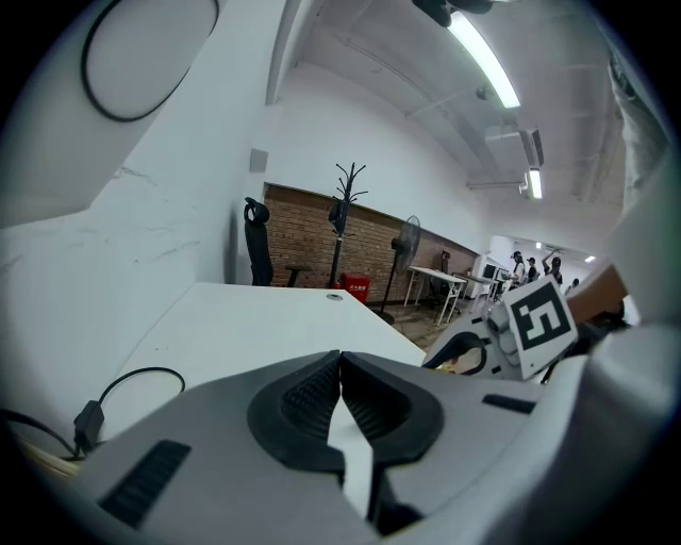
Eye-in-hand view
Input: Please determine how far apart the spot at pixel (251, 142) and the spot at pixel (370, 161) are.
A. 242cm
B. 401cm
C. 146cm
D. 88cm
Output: C
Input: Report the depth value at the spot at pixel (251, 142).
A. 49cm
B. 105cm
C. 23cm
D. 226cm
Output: B
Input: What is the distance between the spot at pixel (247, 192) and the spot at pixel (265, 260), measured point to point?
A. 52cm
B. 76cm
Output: B
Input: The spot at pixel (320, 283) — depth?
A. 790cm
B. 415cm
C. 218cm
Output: C
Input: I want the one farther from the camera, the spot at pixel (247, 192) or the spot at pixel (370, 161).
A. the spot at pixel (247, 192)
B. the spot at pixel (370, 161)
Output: B
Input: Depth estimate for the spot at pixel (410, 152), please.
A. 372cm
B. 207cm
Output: B
